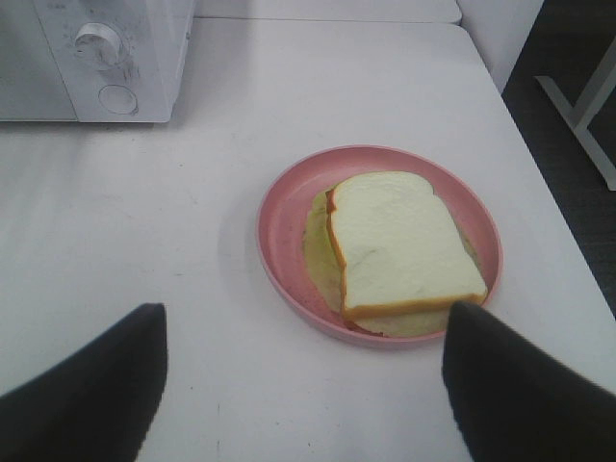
What's the left-right separation from the fingertips to the sandwich @ (404, 246)?
Answer: Right by 80 millimetres
sideways offset the round pink plate @ (280, 241) vs gripper
Answer: Left by 19 millimetres
The sandwich @ (404, 246): how far in front of the fingers, along the direction the hand points?
Answer: 239 millimetres
